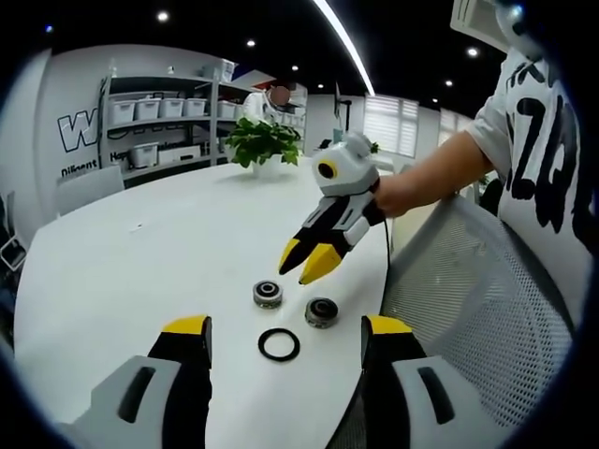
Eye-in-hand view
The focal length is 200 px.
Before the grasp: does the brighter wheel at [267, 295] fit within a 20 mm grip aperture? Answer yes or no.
No.

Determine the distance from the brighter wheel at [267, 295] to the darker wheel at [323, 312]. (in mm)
About 79 mm apart.

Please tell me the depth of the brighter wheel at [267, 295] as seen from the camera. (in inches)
Roughly 10.0 in.

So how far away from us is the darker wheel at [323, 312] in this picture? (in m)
It's 0.232 m away.

